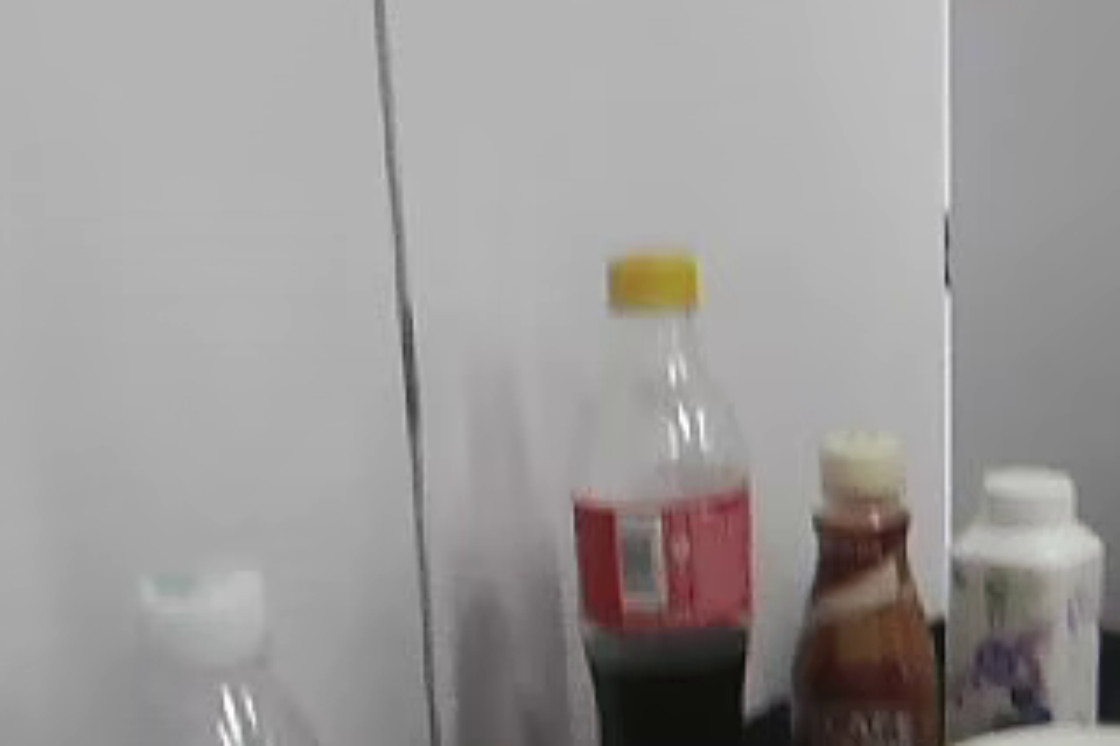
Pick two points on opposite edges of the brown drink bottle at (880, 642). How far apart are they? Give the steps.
Physical size ≈ 5.0 cm
Endpoints: (799, 642), (932, 642)
Apparent size = 932 - 799 = 133 px
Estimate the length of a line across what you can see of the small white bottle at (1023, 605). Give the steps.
Physical size ≈ 6.5 cm
Endpoints: (948, 602), (1102, 609)
Apparent size = sqrt((1102 - 948)^2 + (609 - 602)^2) = 154 px
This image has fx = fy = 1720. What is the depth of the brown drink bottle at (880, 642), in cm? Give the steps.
Distance from the camera = focal length * physical size / apparent size = 1720 * 5.0 / 133 = 64.7 cm
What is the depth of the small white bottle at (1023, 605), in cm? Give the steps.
Distance from the camera = focal length * physical size / apparent size = 1720 * 6.5 / 154 = 72.6 cm
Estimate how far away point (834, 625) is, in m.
0.637
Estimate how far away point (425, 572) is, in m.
0.619
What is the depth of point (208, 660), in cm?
43.5
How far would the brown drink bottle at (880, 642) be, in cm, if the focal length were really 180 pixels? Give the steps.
Distance from the camera = focal length * physical size / apparent size = 180 * 5.0 / 133 = 6.8 cm
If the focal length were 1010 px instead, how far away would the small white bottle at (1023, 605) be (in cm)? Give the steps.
Distance from the camera = focal length * physical size / apparent size = 1010 * 6.5 / 154 = 42.6 cm
